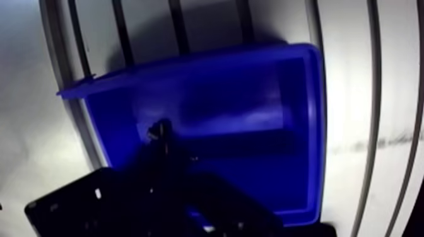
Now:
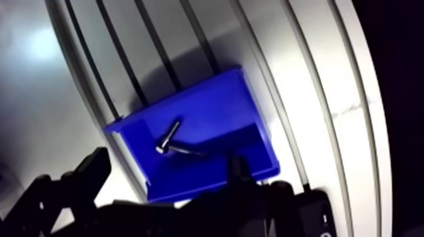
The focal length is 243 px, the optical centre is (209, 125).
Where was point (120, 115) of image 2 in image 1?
[92, 73]
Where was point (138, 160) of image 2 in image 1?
[103, 143]
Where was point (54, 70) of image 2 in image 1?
out of view
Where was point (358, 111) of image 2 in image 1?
[406, 145]
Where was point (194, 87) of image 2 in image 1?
[224, 56]
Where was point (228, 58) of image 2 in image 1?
[270, 25]
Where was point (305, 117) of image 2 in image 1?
[347, 136]
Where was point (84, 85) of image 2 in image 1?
[54, 22]
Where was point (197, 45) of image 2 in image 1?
out of view
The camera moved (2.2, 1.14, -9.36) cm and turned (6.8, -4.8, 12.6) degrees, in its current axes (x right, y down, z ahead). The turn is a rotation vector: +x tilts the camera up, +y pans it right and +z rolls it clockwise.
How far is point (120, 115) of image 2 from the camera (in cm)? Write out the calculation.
Same point in image 1: (92, 73)
Lens distortion: too large to triangulate
Estimated depth ≈ 31.0 cm
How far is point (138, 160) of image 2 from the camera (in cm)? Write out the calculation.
Same point in image 1: (103, 143)
Lens distortion: too large to triangulate
Estimated depth ≈ 28.2 cm
